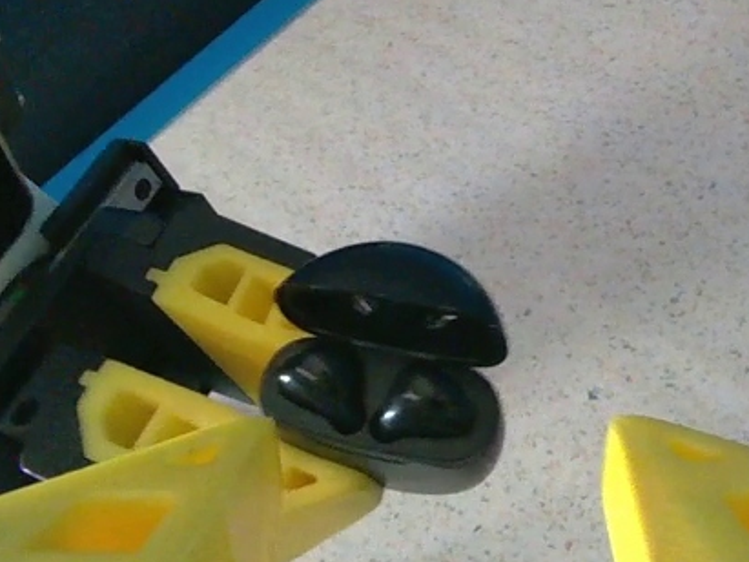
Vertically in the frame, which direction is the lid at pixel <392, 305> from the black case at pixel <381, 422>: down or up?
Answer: up
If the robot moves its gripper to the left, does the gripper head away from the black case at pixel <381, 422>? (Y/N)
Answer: N.
